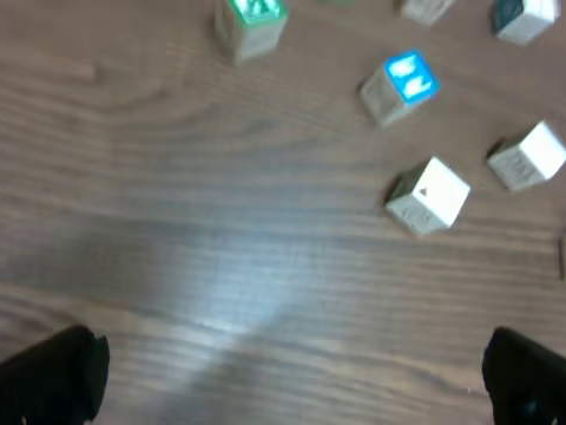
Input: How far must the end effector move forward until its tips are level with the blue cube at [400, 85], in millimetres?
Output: 171
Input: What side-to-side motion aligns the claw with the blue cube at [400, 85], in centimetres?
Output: right by 7.3
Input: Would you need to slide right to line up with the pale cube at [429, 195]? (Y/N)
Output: Y
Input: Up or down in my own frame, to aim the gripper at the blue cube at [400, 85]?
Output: up
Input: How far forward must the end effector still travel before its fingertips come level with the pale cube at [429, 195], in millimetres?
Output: 129
